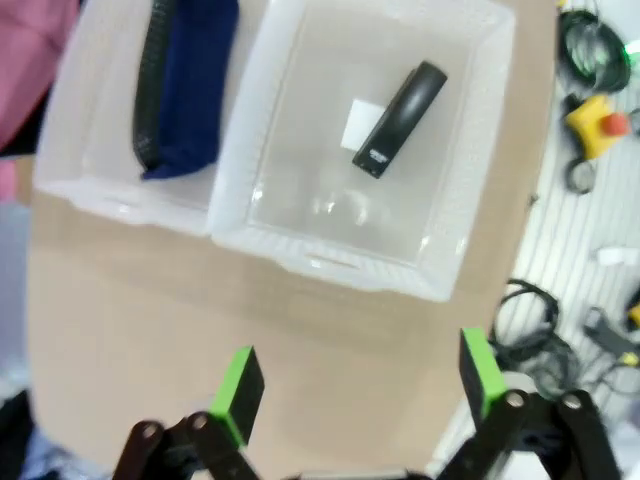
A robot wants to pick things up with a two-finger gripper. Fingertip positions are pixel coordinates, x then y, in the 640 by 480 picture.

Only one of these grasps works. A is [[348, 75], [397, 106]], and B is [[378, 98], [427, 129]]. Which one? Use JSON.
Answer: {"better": "B", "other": "finger_hits_object"}

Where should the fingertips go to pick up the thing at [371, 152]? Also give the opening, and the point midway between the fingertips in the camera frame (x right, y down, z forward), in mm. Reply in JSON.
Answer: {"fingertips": [[376, 107], [419, 136]], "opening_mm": 49, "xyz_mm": [73, -117, 326]}

